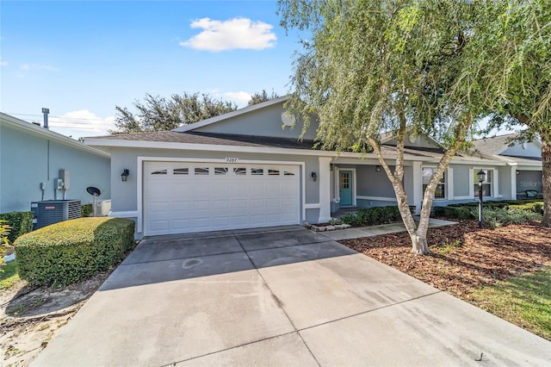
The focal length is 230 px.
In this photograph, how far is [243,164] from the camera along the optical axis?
26.7ft

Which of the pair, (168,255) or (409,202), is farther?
(409,202)

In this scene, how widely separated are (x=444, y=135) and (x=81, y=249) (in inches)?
287

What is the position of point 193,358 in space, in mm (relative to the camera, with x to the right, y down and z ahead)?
(-835, 1779, 2381)

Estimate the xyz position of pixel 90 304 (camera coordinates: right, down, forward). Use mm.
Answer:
(-2717, 1780, 3449)

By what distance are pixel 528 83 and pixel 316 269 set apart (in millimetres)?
4830

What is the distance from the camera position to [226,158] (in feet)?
25.4

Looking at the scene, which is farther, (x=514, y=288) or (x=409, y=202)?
(x=409, y=202)

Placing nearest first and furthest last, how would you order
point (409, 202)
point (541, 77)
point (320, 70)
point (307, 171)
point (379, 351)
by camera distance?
1. point (379, 351)
2. point (541, 77)
3. point (320, 70)
4. point (307, 171)
5. point (409, 202)

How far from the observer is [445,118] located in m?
5.08

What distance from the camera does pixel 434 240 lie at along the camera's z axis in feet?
22.2

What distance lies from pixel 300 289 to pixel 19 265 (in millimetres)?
4851

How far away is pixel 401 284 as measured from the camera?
409cm

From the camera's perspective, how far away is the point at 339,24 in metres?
5.01

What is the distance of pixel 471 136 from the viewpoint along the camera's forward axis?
446cm

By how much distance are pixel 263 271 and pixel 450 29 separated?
5623 mm

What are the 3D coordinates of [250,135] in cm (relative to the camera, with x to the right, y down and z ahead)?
(-105, -198, 973)

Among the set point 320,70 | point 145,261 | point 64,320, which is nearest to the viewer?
point 64,320

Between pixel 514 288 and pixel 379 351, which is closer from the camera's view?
pixel 379 351

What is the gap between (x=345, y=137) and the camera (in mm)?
5859

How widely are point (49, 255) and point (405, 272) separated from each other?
6.57 meters

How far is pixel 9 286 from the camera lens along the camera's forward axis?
4102mm

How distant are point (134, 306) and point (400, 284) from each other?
14.1 ft
